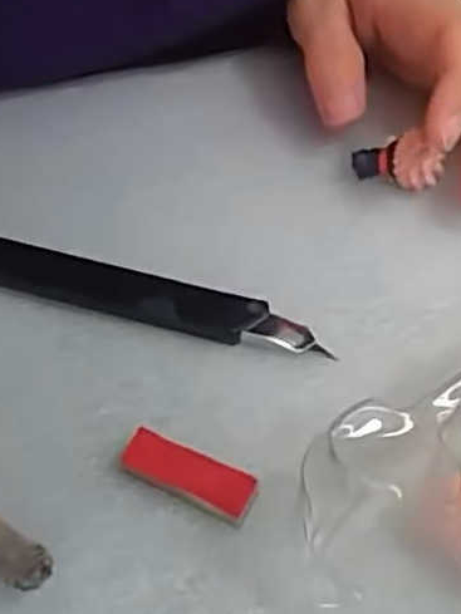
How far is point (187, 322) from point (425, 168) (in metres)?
0.10

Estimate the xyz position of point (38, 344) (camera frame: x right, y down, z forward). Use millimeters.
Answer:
(-55, 11, 229)

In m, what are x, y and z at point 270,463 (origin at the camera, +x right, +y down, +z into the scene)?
(0.010, 0.039, 0.204)

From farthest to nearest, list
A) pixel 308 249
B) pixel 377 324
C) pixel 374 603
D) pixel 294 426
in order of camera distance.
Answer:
pixel 308 249
pixel 377 324
pixel 294 426
pixel 374 603

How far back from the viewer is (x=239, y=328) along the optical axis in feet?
0.75

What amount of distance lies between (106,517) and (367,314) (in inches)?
3.88

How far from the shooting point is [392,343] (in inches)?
9.32

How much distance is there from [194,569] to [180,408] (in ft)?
0.14

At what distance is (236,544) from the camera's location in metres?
0.19

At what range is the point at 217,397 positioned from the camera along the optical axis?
0.22 m

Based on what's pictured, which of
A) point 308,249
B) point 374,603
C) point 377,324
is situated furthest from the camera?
point 308,249

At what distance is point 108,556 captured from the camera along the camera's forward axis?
187 mm

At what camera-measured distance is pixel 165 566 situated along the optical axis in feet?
0.61

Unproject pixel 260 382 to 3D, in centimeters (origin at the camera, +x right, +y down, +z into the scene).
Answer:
(0.8, 2.1, 22.3)

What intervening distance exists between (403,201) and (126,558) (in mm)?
157

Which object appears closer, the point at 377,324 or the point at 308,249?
the point at 377,324

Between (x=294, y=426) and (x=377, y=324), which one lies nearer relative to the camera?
(x=294, y=426)

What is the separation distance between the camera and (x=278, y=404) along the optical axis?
21.6 centimetres

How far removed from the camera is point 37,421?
210 mm

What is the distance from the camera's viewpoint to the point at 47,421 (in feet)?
0.69

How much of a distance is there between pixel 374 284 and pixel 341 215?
0.04 m

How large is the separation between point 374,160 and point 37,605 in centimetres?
18.0

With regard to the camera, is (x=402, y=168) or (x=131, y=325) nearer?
(x=131, y=325)
